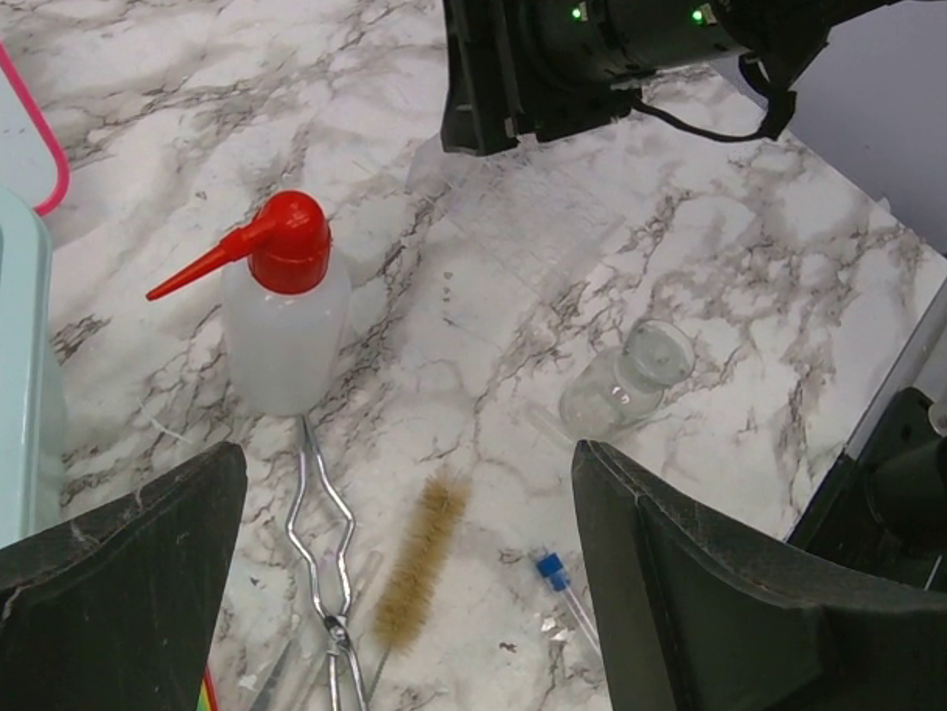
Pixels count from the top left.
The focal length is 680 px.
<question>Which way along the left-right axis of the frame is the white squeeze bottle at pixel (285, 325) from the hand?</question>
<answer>Left</answer>
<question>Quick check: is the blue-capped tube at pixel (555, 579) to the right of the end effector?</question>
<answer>Yes</answer>
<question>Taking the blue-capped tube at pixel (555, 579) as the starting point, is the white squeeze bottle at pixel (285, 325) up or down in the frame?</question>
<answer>Up</answer>
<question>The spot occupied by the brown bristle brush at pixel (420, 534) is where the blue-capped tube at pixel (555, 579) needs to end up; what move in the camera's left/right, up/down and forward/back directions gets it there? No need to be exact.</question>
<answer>Left 7 centimetres, then up 3 centimetres, then back 0 centimetres</answer>
